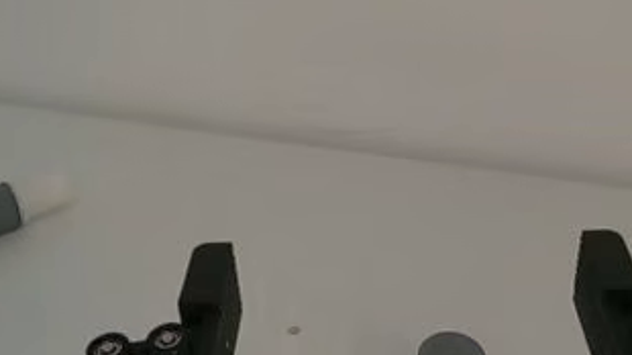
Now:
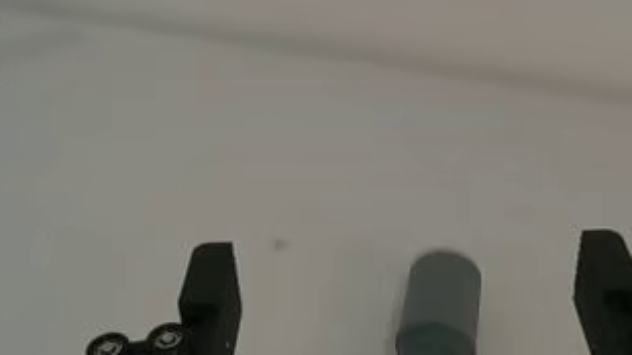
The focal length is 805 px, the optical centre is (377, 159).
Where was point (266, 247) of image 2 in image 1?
[280, 331]
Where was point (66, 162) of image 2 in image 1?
[87, 251]
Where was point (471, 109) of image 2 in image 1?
[472, 195]
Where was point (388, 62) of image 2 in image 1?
[391, 151]
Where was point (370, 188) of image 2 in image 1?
[377, 273]
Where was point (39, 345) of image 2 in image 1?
out of view
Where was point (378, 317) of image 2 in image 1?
out of view
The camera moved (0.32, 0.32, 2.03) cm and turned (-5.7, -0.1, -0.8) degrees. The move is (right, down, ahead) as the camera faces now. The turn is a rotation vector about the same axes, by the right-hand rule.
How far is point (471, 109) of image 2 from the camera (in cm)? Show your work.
Match in image 1: (472, 195)
Lens distortion: small
With the camera's turn undone = (472, 195) rotated by (5.7, 0.1, 0.8) degrees = (474, 116)
Parallax in y = 116 - 109 = 7 px, too small to triangulate
Depth by eye: about 41.0 cm
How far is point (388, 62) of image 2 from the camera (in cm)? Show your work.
Match in image 1: (391, 151)
Lens distortion: small
With the camera's turn undone = (391, 151) rotated by (5.7, 0.1, 0.8) degrees = (393, 71)
Parallax in y = 71 - 62 = 9 px, too small to triangulate
Depth by eye: about 43.9 cm
